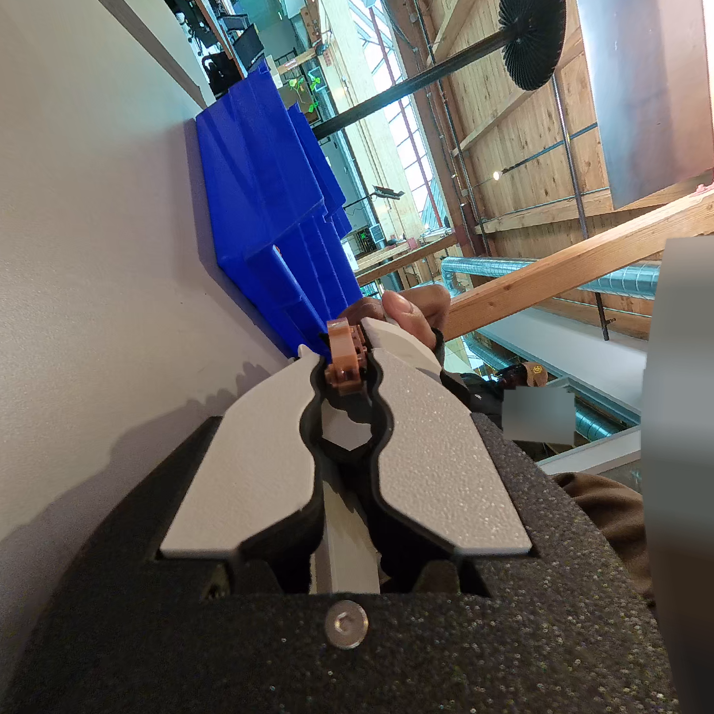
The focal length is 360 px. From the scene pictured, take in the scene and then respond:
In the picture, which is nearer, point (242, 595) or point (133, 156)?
point (242, 595)

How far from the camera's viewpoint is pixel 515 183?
476.8 centimetres

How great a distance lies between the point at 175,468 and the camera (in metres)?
0.08

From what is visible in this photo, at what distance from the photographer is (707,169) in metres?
1.98

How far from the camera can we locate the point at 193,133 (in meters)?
0.41

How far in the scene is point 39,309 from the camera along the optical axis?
0.12 meters

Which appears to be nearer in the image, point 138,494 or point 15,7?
point 138,494

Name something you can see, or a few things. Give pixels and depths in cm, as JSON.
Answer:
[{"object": "blue plastic bin", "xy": [264, 195], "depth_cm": 31.5}, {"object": "small brown lego assembly", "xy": [340, 345], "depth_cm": 12.6}, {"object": "white table", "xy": [39, 233], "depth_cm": 13.3}]

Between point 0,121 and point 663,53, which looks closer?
point 0,121

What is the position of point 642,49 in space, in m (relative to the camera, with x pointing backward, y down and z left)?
(-1.846, -1.450, -1.356)

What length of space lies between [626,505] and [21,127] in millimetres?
517

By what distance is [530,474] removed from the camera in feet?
0.25

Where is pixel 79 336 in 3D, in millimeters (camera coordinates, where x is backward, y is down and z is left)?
(-129, -7, 102)

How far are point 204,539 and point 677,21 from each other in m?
2.80

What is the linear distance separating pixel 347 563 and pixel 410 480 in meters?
0.27

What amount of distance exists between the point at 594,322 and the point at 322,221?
13.626 ft

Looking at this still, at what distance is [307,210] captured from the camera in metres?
0.28

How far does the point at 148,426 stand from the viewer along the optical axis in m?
0.14
